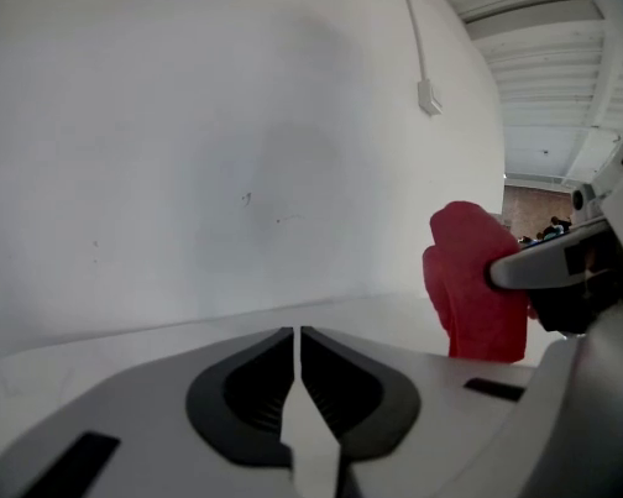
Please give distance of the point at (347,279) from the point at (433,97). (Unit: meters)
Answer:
approximately 0.565 meters
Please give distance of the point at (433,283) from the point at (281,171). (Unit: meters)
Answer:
approximately 0.263 meters
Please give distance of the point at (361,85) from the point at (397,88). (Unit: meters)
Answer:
approximately 0.142 meters
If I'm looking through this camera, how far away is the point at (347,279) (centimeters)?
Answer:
approximately 42.1 centimeters
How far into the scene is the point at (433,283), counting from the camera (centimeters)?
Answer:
approximately 15.5 centimeters
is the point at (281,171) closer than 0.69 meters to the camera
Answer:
yes
